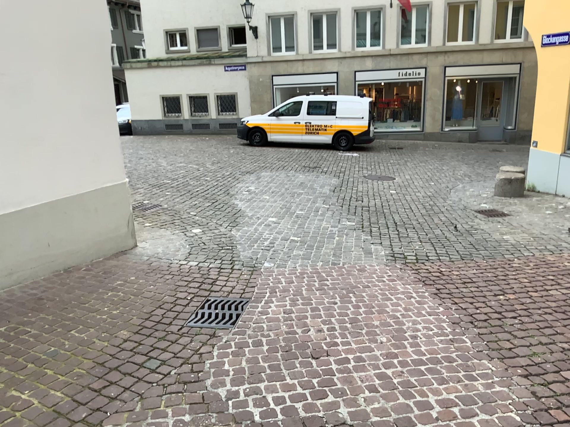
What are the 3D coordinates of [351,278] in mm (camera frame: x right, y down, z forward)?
(690, 620, 4551)

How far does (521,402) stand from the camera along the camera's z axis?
2535 mm

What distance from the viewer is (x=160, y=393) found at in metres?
2.66

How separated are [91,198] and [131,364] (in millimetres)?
2249

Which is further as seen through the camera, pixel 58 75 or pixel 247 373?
pixel 58 75

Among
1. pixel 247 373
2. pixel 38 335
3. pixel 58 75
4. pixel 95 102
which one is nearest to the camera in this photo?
pixel 247 373

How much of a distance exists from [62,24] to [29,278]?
2.33 meters

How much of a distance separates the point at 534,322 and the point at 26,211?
4244mm

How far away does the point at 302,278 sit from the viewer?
4.55 metres

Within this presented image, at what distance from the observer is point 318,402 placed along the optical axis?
255 cm

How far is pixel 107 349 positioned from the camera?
3.17 m

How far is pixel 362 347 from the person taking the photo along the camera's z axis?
10.4 feet

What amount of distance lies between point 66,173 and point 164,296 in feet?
5.01

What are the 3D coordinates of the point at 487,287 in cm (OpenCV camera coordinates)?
(191, 67, 435)

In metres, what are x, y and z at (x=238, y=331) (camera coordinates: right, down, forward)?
(-0.31, 0.86, 3.46)

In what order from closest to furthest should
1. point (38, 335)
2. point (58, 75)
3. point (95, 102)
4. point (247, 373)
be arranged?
point (247, 373), point (38, 335), point (58, 75), point (95, 102)

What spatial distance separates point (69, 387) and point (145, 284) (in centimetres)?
166

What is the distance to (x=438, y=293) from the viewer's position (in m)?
4.18

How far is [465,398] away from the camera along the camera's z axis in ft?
8.46

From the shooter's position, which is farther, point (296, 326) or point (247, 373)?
point (296, 326)

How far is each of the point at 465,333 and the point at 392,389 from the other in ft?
3.24

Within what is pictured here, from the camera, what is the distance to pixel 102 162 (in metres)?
4.82
